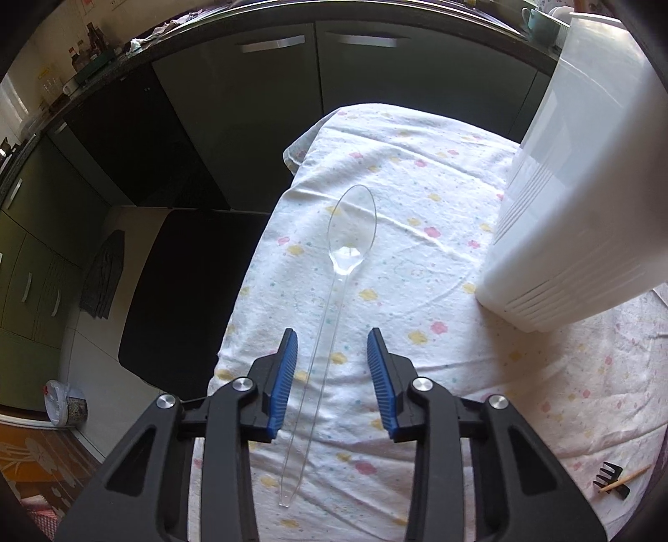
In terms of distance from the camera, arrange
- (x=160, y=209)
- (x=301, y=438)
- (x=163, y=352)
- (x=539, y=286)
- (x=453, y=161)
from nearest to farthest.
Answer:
1. (x=539, y=286)
2. (x=301, y=438)
3. (x=453, y=161)
4. (x=163, y=352)
5. (x=160, y=209)

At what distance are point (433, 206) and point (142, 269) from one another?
123.9cm

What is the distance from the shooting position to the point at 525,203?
0.09m

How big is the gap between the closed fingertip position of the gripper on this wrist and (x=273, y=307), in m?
0.04

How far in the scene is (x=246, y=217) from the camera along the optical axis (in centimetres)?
99.0

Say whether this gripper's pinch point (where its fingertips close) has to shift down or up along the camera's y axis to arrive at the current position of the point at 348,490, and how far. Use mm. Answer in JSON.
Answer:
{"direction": "down", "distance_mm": 74}

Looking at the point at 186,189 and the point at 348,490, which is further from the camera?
the point at 186,189

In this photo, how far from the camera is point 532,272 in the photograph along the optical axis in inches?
3.02

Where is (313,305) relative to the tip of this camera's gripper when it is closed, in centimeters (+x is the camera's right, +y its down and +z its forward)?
(-0.9, -1.8, 0.2)

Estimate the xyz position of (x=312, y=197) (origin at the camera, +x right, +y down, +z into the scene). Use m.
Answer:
(-0.012, -0.049, 0.158)

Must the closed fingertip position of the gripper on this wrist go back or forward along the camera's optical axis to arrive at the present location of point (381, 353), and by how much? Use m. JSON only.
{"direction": "back", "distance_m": 0.035}

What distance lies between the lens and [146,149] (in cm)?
62.1

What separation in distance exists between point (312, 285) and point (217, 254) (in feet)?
3.03

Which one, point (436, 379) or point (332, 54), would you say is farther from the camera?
point (332, 54)

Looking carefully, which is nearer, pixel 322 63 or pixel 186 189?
pixel 322 63

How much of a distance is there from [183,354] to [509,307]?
994 millimetres

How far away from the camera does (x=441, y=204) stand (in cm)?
15.5

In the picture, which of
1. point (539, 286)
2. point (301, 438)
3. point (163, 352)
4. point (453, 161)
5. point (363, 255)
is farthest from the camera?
point (163, 352)

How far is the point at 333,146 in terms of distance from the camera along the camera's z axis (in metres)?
0.18

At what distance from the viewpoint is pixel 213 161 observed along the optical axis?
67.9cm

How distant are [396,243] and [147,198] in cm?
126.7

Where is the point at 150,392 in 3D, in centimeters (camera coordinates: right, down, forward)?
(-72.6, 47.8, 75.7)

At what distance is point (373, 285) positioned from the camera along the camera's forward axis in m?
0.14

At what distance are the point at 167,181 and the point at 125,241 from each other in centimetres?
53.9

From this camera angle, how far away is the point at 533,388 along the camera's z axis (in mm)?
105

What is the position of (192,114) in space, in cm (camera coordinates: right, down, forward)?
(-35.5, -40.8, 49.4)

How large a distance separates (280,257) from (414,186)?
10.0 centimetres
